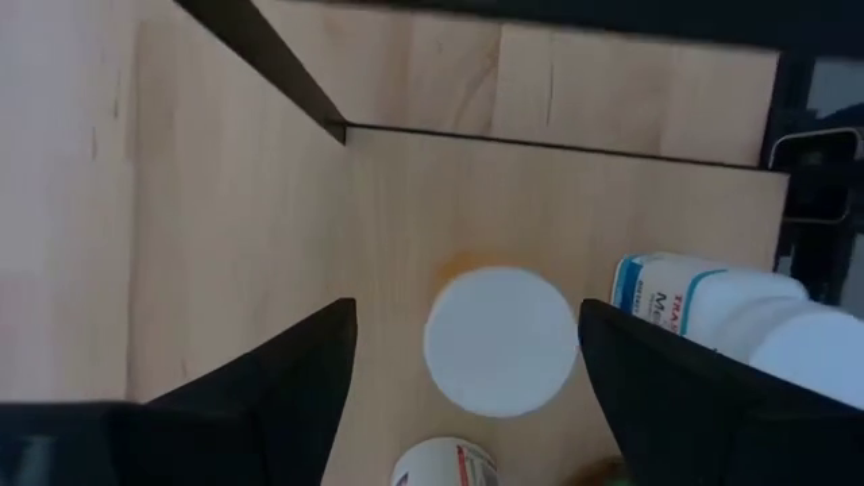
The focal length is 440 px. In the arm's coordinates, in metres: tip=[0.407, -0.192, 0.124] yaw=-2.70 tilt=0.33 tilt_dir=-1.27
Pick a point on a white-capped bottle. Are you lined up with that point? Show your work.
White-capped bottle: pixel (500, 338)
Where the gripper would land: (466, 311)
Gap right in the image ≈ 0.010 m
Gap up in the image ≈ -0.008 m
Image right, in the arm's axes = (cos(yaw), sin(yaw)) = (cos(-2.70), sin(-2.70)) = (-0.904, -0.427)
Image up, in the arm's axes = (-sin(yaw), cos(yaw)) = (0.427, -0.904)
Move = gap right * image right + gap up * image up = 0.010 * (-0.904, -0.427) + (-0.008) * (0.427, -0.904) = (-0.012, 0.003) m
Goal = tip + move = (0.407, -0.192) + (-0.012, 0.003) = (0.395, -0.189) m
Length of the move = sqrt((-0.012)^2 + 0.003^2) = 0.012 m
Lined up (within 0.02 m)? 0.012 < 0.02, so yes
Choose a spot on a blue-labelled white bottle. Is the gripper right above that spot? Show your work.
Blue-labelled white bottle: pixel (704, 305)
Where the gripper would land: (466, 311)
Gap right in the image ≈ 0.074 m
Gap up in the image ≈ -0.001 m
Image right, in the arm's axes = (cos(yaw), sin(yaw)) = (cos(-2.70), sin(-2.70)) = (-0.904, -0.427)
Image up, in the arm's axes = (-sin(yaw), cos(yaw)) = (0.427, -0.904)
Move = gap right * image right + gap up * image up = 0.074 * (-0.904, -0.427) + (-0.001) * (0.427, -0.904) = (-0.067, -0.031) m
Goal = tip + move = (0.407, -0.192) + (-0.067, -0.031) = (0.340, -0.223) m
Length of the move = sqrt((-0.067)^2 + (-0.031)^2) = 0.074 m
Lined up (within 0.02 m)? 0.074 >= 0.02, so no
